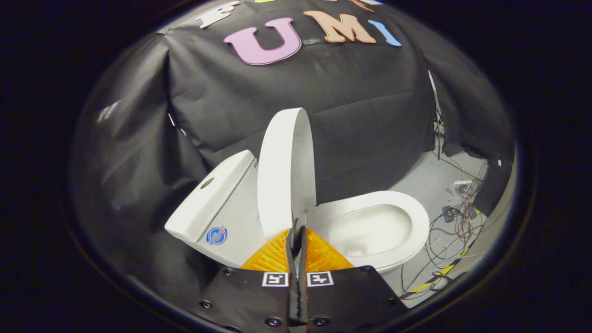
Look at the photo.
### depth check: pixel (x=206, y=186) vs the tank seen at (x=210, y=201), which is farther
pixel (x=206, y=186)

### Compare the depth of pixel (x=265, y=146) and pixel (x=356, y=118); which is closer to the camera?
pixel (x=265, y=146)

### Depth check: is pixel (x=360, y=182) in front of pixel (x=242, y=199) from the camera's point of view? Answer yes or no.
no

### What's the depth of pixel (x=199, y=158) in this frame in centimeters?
51.3 cm

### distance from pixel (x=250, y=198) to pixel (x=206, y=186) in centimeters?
12.0 cm

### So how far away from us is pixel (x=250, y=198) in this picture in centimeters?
36.8 cm

